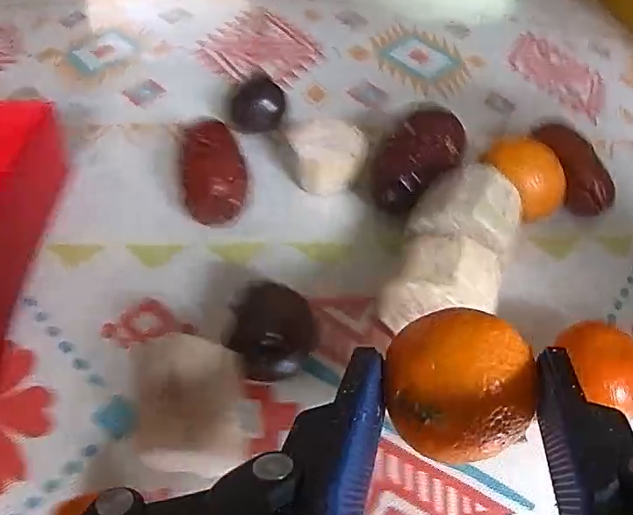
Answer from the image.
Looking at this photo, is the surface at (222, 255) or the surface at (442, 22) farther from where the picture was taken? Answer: the surface at (442, 22)
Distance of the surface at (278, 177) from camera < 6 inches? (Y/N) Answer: N
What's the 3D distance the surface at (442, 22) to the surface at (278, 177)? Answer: 7.6 inches
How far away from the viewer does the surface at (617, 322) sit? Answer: 7.0 inches
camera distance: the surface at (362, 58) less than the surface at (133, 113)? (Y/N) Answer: N
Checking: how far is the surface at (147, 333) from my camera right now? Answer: 6.6 inches
